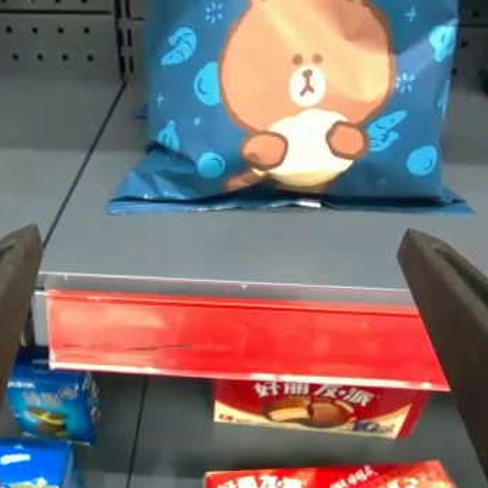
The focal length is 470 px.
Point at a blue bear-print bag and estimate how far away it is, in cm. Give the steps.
Position in the image: (298, 84)
Opposite edges: (147, 106), (445, 105)
Span in pixels = √((445 - 147)² + (106 - 105)²) = 298 px
Real span ≈ 17.1 cm
Depth = focal length × real span / span in pixels = 470 × 17.1 / 298 = 27.0 cm
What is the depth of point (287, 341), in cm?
23.9
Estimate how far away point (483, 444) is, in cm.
8.8
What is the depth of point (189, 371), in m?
0.248
